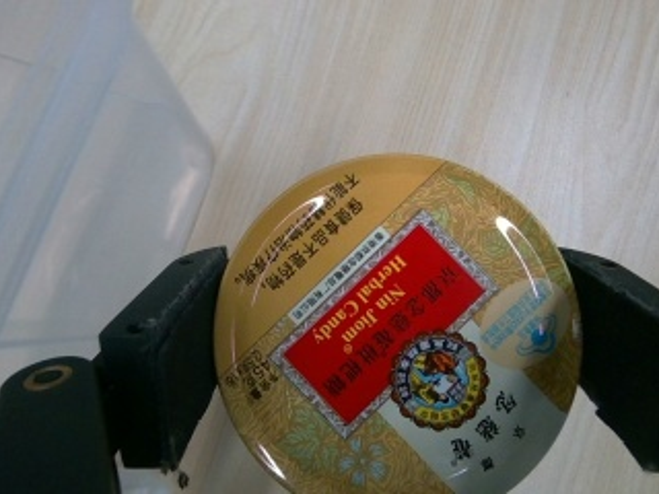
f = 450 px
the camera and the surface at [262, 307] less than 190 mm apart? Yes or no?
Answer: yes
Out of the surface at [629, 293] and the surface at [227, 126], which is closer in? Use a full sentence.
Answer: From the camera's viewpoint, the closer of the surface at [629, 293] and the surface at [227, 126] is the surface at [629, 293].
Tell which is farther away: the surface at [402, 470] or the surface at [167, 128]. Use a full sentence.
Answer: Of the surface at [402, 470] and the surface at [167, 128], the one farther from the camera is the surface at [167, 128].
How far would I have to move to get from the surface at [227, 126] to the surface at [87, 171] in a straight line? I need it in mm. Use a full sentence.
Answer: The vector from the surface at [227, 126] to the surface at [87, 171] has a length of 61 mm.
